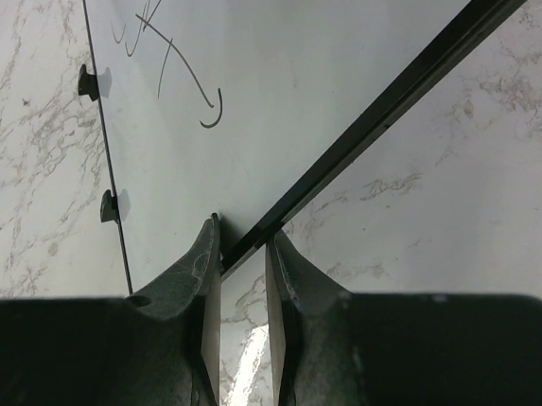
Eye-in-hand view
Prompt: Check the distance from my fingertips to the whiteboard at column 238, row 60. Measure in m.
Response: 0.067

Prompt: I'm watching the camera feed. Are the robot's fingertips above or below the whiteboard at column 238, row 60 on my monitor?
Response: below

